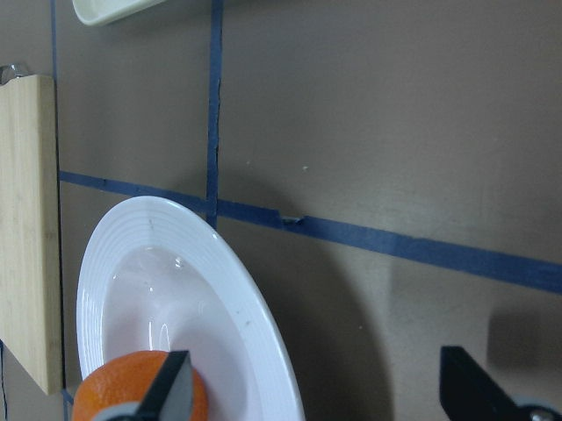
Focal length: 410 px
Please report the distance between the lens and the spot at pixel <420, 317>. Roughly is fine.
roughly 163mm
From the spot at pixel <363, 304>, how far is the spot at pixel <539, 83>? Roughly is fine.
roughly 107mm
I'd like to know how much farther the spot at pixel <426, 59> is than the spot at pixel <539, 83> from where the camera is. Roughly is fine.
roughly 23mm
